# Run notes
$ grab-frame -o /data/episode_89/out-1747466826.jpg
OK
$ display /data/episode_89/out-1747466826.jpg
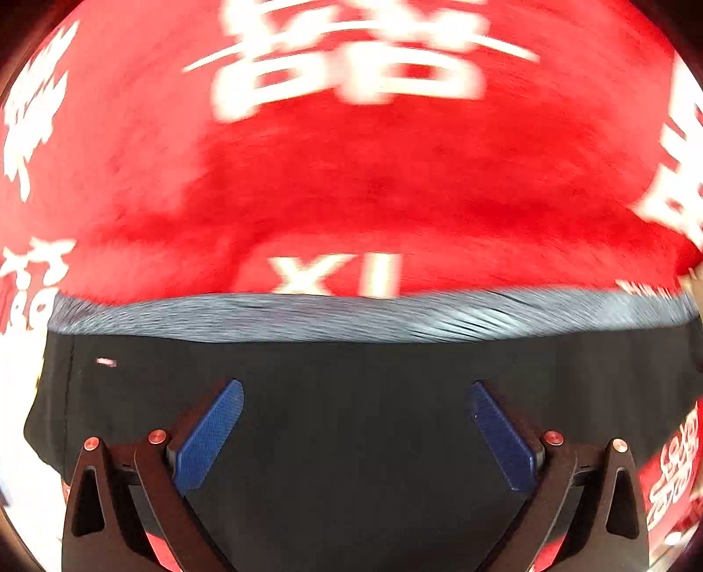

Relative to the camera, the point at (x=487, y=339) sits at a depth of 18.9 centimeters.
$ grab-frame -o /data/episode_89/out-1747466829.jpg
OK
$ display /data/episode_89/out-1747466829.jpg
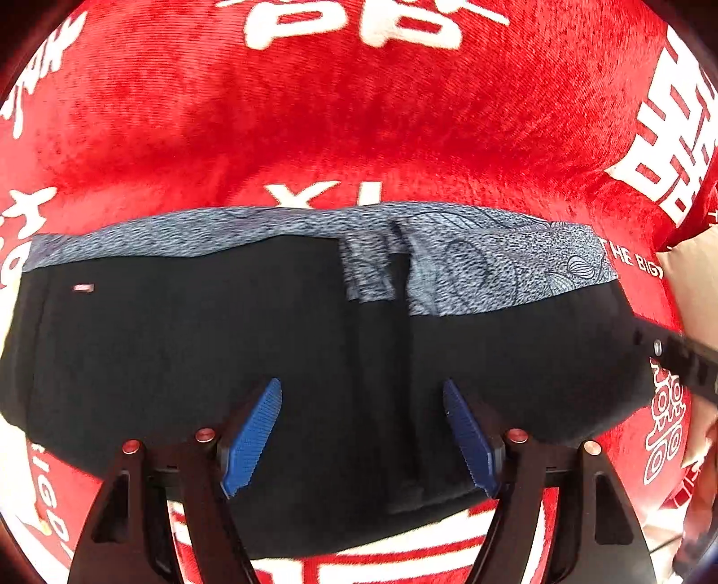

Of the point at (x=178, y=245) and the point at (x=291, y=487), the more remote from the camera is the point at (x=178, y=245).
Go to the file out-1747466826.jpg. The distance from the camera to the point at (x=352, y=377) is 18.2 centimeters.
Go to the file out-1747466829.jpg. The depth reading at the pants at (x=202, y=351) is 13.6 centimeters.
